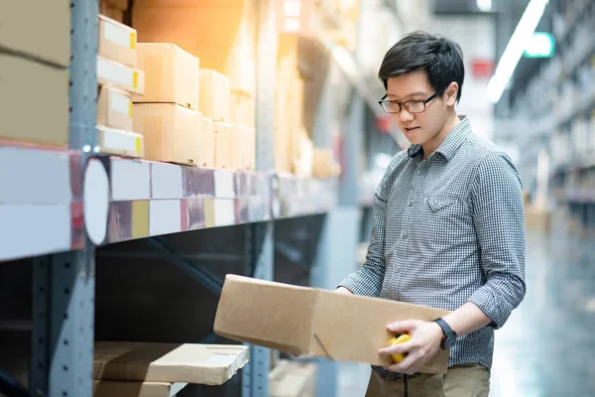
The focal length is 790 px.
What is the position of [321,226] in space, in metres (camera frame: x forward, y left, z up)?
(5.61, -0.17, -0.20)

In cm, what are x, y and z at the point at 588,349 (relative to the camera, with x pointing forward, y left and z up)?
(704, -260, -135)

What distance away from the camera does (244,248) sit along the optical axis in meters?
3.36

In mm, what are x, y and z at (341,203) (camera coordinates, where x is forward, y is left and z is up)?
(7477, -418, -52)

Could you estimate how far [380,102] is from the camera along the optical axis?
6.91ft

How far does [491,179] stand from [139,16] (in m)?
1.60

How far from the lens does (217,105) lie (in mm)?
2811

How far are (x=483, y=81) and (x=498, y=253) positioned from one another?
26.0m

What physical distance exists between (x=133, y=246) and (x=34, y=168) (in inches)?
85.4

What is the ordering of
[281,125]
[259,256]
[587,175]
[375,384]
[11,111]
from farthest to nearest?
[587,175] > [281,125] > [259,256] > [375,384] > [11,111]

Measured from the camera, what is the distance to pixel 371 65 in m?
7.03

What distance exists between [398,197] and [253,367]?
4.09ft

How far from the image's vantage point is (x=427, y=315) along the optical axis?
1.87m

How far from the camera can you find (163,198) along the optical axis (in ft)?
6.84

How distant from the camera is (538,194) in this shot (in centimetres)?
3353

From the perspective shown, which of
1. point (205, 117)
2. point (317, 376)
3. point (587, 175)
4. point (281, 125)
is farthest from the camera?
point (587, 175)

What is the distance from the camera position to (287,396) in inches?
161

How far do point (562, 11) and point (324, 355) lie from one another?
81.7 feet

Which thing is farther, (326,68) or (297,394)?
(326,68)

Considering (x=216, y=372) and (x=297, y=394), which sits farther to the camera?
(x=297, y=394)

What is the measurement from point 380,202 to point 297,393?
2056mm

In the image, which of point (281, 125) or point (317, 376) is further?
point (317, 376)

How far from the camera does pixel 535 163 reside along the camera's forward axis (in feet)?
116
